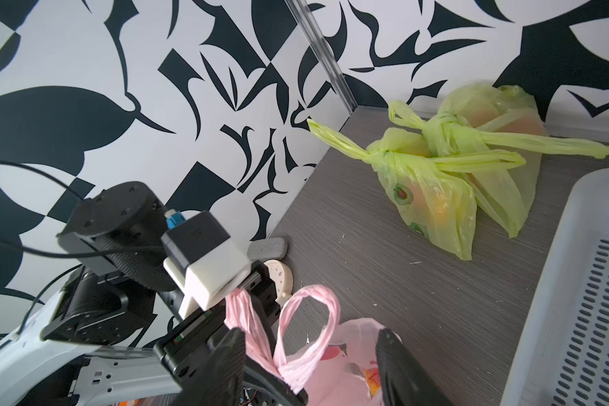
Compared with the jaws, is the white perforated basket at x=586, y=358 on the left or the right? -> right
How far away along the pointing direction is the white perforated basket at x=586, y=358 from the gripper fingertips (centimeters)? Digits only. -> 12.7
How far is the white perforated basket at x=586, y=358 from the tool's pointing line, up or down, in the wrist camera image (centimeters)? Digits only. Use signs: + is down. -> 21.0
